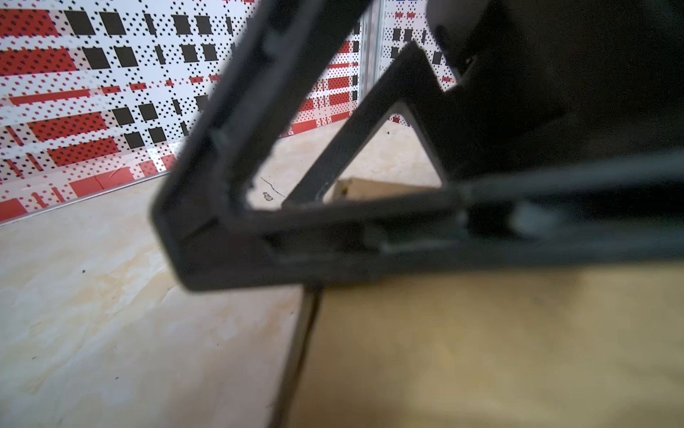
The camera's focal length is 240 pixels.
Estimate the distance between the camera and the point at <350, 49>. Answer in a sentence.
The camera is 22.4 inches from the point at <350, 49>.
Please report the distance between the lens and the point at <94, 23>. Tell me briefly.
Around 11.5 inches.
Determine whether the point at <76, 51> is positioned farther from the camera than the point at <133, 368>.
Yep
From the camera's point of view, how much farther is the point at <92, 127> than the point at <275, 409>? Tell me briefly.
About 7.7 inches further away.
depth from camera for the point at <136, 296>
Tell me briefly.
7.9 inches.
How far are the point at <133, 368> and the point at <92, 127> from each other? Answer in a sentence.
The distance is about 13.1 inches.
